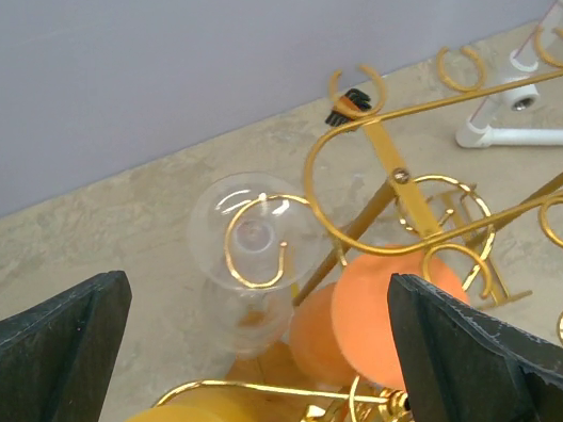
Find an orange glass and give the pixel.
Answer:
(376, 315)

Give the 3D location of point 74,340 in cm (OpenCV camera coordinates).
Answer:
(-4.9, 3.0, 10.7)

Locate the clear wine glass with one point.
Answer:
(254, 241)

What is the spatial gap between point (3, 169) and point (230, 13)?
315mm

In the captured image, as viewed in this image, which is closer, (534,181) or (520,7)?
(534,181)

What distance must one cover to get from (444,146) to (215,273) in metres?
0.551

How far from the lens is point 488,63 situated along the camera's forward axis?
2.526 feet

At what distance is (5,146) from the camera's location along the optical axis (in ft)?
1.627

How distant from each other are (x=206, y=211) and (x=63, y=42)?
29.5 centimetres

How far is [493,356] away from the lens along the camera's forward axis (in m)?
0.079

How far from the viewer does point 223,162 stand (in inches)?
25.41

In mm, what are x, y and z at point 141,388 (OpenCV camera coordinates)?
(-157, 199, 516)

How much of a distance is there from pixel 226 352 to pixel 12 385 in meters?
0.477

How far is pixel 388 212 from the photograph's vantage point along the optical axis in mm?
634

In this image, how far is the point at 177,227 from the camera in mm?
599

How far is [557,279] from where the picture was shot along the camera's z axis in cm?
61.7

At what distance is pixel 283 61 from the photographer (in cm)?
60.0

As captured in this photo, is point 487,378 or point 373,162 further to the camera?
point 373,162

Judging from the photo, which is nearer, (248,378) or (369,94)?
(248,378)
